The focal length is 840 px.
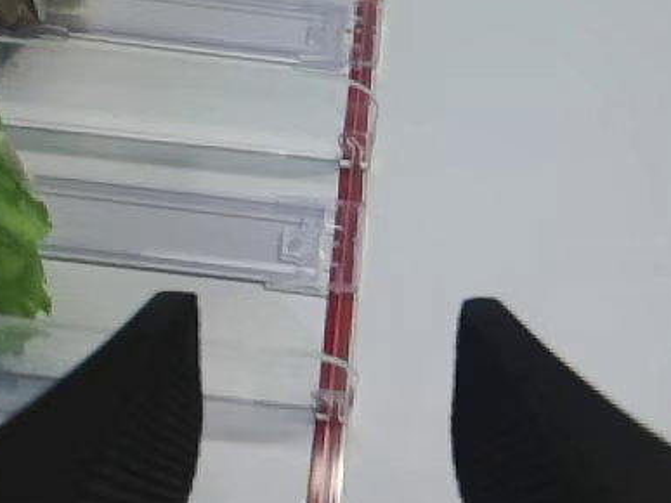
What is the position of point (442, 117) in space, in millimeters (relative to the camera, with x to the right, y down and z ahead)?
(48, -60, 377)

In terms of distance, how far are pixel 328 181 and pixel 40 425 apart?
28.0 centimetres

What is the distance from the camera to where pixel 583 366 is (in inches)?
13.03

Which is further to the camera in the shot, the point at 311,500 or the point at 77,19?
the point at 77,19

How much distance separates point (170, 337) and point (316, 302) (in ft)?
0.762

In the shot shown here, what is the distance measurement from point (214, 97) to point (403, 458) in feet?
0.566

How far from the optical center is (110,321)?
0.325 meters

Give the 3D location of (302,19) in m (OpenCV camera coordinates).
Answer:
(-0.016, -0.110, 0.395)

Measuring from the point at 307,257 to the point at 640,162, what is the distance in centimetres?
15.6

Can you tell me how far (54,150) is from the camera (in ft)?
1.165

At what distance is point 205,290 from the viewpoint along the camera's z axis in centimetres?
33.3

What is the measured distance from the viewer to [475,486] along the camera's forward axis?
0.110 meters

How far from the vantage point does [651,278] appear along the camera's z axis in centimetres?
34.9

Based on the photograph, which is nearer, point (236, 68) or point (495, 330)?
point (495, 330)

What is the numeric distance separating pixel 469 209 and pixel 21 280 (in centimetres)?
17.9

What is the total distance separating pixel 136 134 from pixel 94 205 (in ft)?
0.122

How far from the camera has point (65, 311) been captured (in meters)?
0.326

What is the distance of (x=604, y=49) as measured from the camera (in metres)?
0.400

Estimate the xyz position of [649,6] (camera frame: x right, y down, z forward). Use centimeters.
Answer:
(15.7, -12.2, 41.4)

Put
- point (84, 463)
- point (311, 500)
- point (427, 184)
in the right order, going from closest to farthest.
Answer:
point (84, 463), point (311, 500), point (427, 184)

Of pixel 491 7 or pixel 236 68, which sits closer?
pixel 236 68

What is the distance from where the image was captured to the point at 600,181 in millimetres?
368

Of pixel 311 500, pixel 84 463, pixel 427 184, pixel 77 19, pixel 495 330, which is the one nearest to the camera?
pixel 84 463
